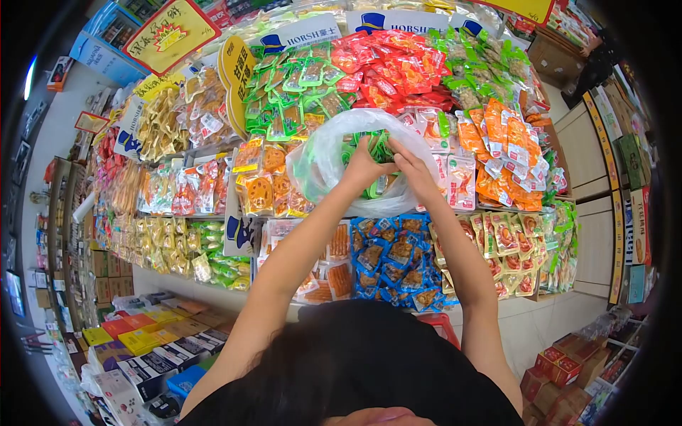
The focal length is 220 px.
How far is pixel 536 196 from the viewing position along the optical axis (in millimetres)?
381

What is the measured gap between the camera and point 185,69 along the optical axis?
521 mm

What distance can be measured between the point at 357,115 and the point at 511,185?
1.334ft

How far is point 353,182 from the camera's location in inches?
14.05

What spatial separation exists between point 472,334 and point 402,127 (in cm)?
35.0

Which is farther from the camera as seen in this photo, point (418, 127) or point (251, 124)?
point (251, 124)

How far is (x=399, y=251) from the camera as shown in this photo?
50.8 cm

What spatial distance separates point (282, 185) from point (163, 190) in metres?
0.571

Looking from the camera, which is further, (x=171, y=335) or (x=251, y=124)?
(x=171, y=335)

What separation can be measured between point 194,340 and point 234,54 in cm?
142.3

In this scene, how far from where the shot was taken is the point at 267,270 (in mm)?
312

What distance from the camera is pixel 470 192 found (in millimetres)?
434

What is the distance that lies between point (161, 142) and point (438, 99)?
940 mm

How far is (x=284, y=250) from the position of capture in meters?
0.326

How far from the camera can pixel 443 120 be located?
0.440 meters

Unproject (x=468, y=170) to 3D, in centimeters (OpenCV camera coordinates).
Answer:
(32.4, -11.5, 43.7)

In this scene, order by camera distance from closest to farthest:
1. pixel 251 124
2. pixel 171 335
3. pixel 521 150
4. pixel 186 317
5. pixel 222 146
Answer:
1. pixel 521 150
2. pixel 251 124
3. pixel 222 146
4. pixel 171 335
5. pixel 186 317

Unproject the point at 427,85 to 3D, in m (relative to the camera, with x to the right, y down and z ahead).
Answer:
(0.228, -0.316, 0.413)

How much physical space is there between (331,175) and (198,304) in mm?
1972

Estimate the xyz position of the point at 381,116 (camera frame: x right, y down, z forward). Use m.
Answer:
(0.082, -0.167, 0.325)

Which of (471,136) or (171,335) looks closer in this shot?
(471,136)

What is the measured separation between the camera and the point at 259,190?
508mm

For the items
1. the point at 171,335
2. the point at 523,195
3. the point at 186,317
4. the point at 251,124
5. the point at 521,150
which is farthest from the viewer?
the point at 186,317
